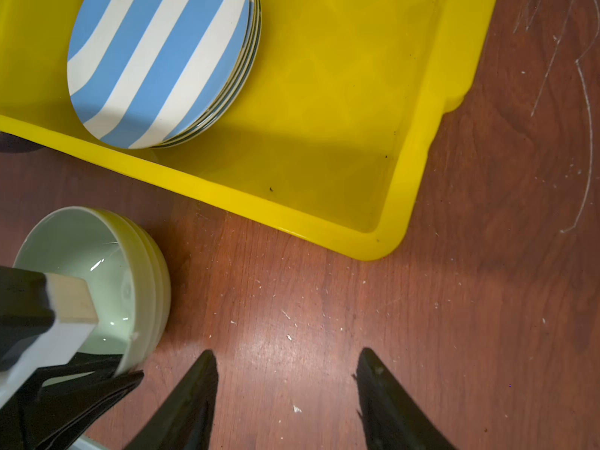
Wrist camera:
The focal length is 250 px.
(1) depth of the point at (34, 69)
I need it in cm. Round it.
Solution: 23 centimeters
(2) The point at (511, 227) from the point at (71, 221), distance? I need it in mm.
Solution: 366 millimeters
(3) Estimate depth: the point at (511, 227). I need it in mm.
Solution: 192 millimeters
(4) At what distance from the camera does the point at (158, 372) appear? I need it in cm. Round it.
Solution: 25 centimeters
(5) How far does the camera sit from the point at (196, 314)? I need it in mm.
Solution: 242 millimeters
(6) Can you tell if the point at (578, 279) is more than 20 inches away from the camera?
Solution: no
